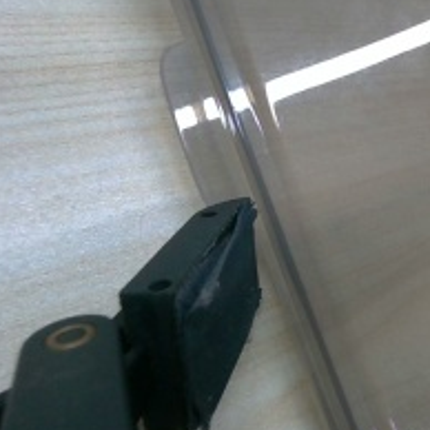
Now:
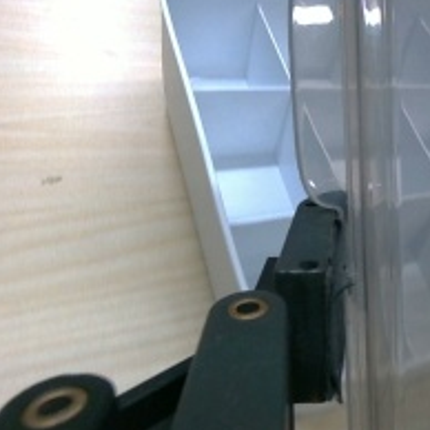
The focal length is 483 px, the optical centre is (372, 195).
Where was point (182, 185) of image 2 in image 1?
out of view
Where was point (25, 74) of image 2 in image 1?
out of view
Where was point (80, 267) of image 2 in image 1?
out of view
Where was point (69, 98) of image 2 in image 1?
out of view
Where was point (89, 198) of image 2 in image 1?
out of view
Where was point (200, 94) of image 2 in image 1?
out of view
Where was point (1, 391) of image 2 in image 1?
out of view
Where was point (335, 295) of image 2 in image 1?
on the gripper
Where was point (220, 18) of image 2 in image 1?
out of view
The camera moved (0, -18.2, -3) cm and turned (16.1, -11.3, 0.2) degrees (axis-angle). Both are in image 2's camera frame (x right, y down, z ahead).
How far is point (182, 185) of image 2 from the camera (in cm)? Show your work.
Match in image 1: out of view, so can't triangulate
Depth ≈ 26.7 cm
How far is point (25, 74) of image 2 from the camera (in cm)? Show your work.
Match in image 1: out of view, so can't triangulate
Depth ≈ 27.0 cm
